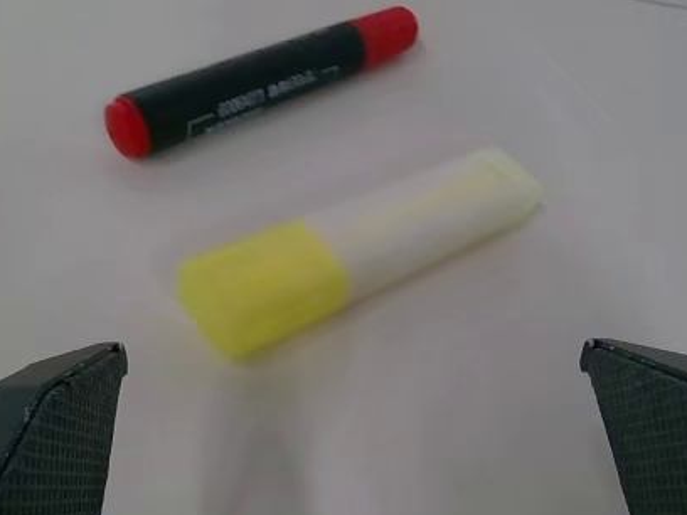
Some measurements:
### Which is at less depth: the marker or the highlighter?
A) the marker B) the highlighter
B

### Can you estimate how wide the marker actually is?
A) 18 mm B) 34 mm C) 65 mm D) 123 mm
A

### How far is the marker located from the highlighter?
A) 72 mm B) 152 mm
A

